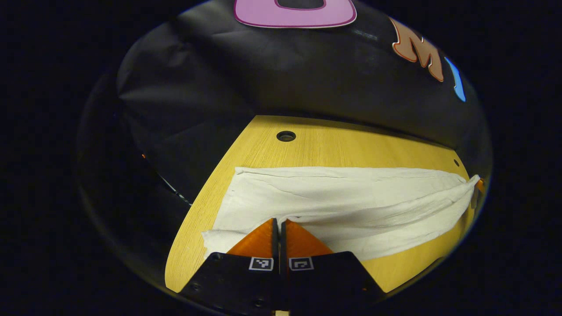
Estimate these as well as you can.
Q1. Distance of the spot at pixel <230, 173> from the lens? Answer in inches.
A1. Looks like 11.5 inches.

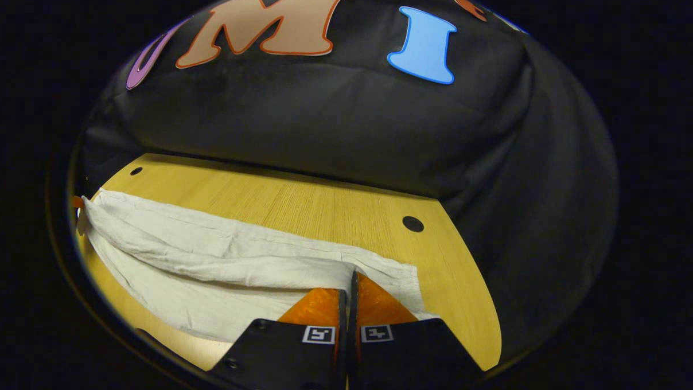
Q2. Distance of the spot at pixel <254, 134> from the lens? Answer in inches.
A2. Looks like 13.9 inches.

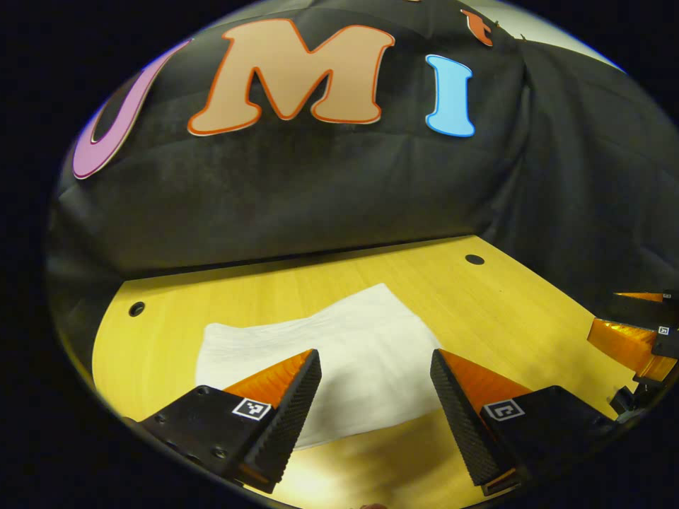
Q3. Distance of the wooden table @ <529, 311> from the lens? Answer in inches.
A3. Looks like 10.1 inches.

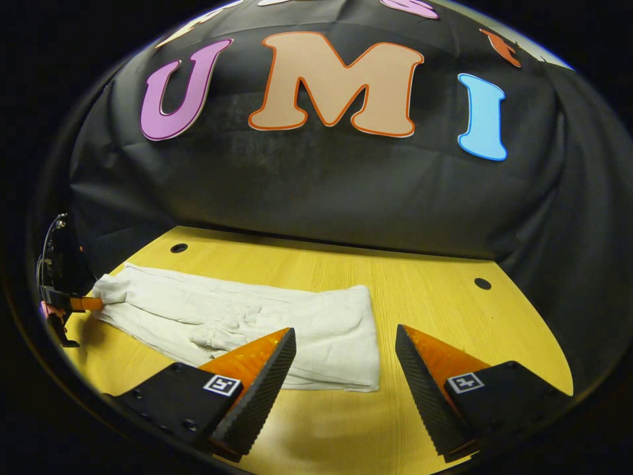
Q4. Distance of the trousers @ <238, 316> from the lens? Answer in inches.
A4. Looks like 11.3 inches.

